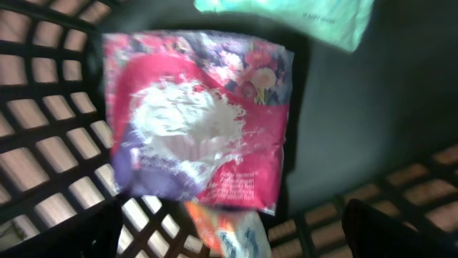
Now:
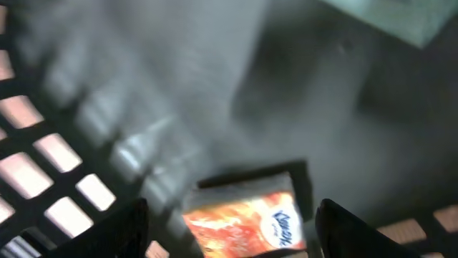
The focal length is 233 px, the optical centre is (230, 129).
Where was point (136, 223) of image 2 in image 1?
on the gripper
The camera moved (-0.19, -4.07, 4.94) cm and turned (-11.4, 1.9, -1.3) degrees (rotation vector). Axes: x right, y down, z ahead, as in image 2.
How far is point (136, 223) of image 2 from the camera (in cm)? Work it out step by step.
Same point in image 1: it moves with the camera, so can't triangulate
Depth ≈ 8.8 cm
